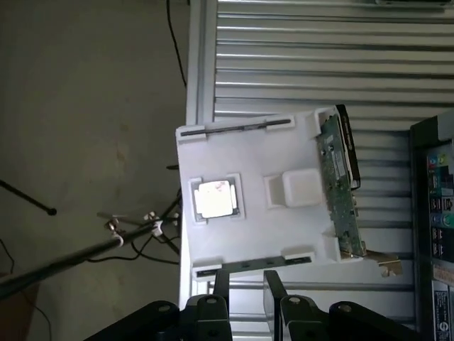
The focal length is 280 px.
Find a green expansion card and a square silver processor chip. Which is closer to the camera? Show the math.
Green expansion card: at (335, 170), depth ≈ 30.8 cm
Square silver processor chip: at (215, 197), depth ≈ 34.0 cm
Depths: 30.8 < 34.0
Closer: green expansion card
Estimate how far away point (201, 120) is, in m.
0.373
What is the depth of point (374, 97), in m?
0.374
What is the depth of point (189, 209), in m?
0.353
